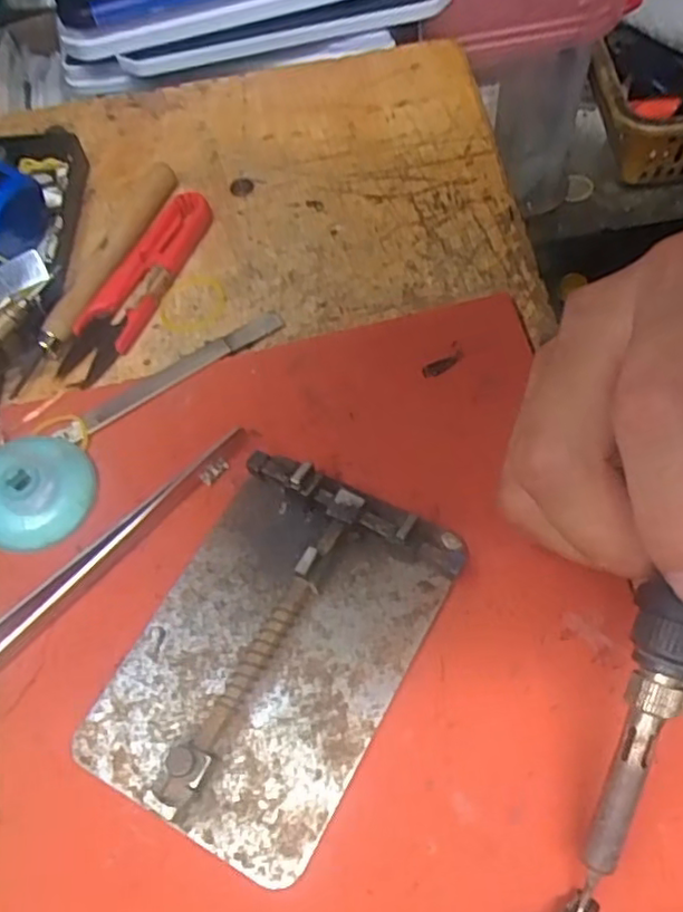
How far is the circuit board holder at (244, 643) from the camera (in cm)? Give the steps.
Edges: (354, 487), (175, 830)
Actual span across the line of sight: about 11.8 cm
Apparent span = sqrt((354 - 175)^2 + (830 - 487)^2) = 387 px
Focal length: about 700 px
Distance = focal length * actual span / apparent span = 700 * 11.8 / 387 = 21.3 cm
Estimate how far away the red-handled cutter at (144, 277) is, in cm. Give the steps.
Edges: (196, 191), (66, 377)
Actual span across the line of sight: about 9.4 cm
Apparent span = sqrt((196 - 66)^2 + (377 - 191)^2) = 227 px
Distance = focal length * actual span / apparent span = 700 * 9.4 / 227 = 29.0 cm
